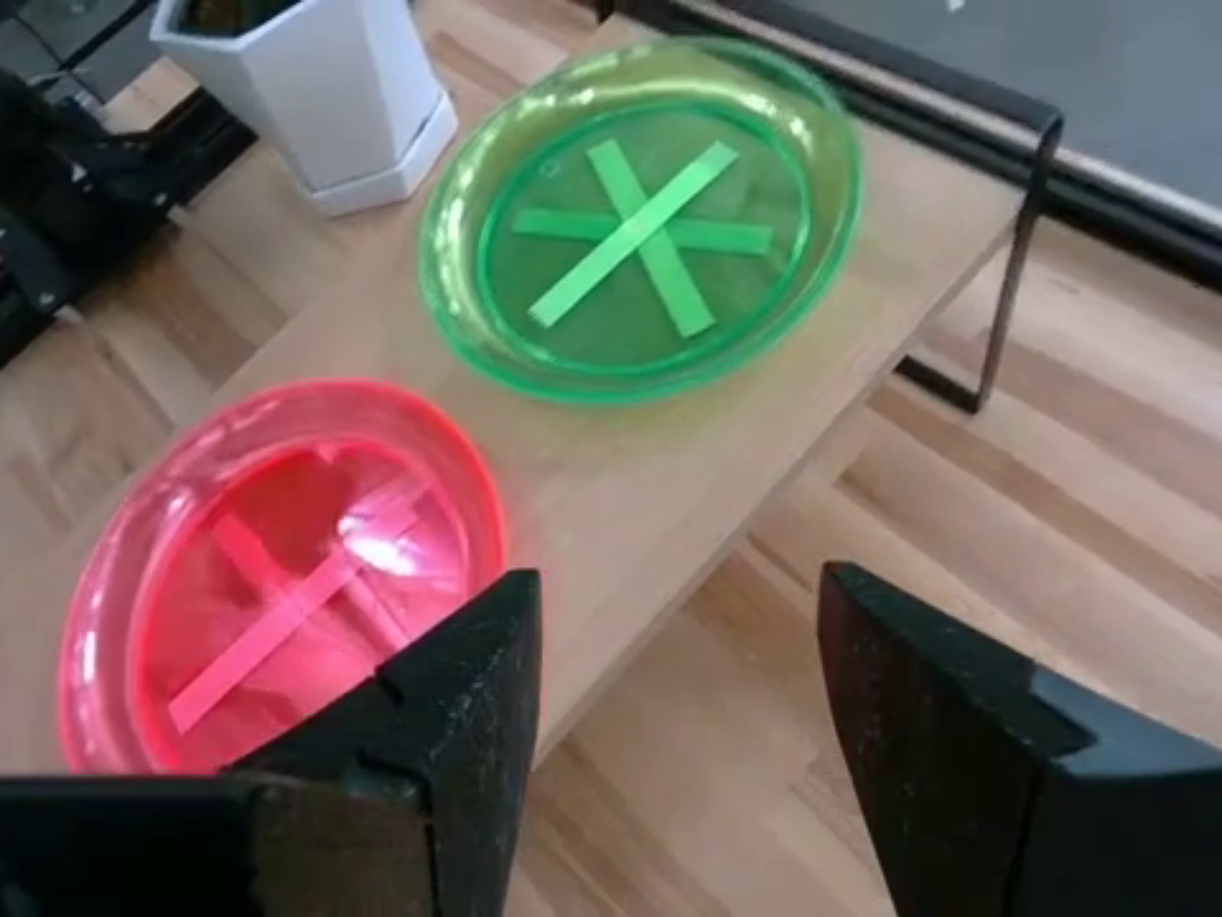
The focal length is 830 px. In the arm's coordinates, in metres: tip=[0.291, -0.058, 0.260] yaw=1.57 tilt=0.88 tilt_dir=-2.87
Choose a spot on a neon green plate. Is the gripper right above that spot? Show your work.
Neon green plate: at (640, 215)
Where the gripper would land: (833, 797)
Gap right in the image ~ -0.035 m
Gap up in the image ~ 0.185 m
Image right, in the arm's axes = (cos(yaw), sin(yaw)) = (cos(1.57), sin(1.57)) = (0.001, 1.000)
Image up, in the arm's axes = (-sin(yaw), cos(yaw)) = (-1.000, 0.001)
Move = gap right * image right + gap up * image up = -0.035 * (0.001, 1.000) + 0.185 * (-1.000, 0.001) = (-0.185, -0.035) m
Goal = tip + move = (0.291, -0.058) + (-0.185, -0.035) = (0.106, -0.093) m
Distance to move = sqrt((-0.185)**2 + (-0.035)**2) = 0.188 m
Lined up (within 0.02 m)? 0.188 >= 0.02, so no
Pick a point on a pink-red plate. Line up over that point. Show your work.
Pink-red plate: at (286, 574)
Where the gripper would land: (833, 797)
Gap right in the image ~ -0.161 m
Gap up in the image ~ 0.060 m
Image right, in the arm's axes = (cos(yaw), sin(yaw)) = (cos(1.57), sin(1.57)) = (0.001, 1.000)
Image up, in the arm's axes = (-sin(yaw), cos(yaw)) = (-1.000, 0.001)
Move = gap right * image right + gap up * image up = -0.161 * (0.001, 1.000) + 0.060 * (-1.000, 0.001) = (-0.060, -0.161) m
Goal = tip + move = (0.291, -0.058) + (-0.060, -0.161) = (0.231, -0.219) m
Distance to move = sqrt((-0.060)**2 + (-0.161)**2) = 0.172 m
Lined up before moving (within 0.02 m)? 0.172 >= 0.02, so no
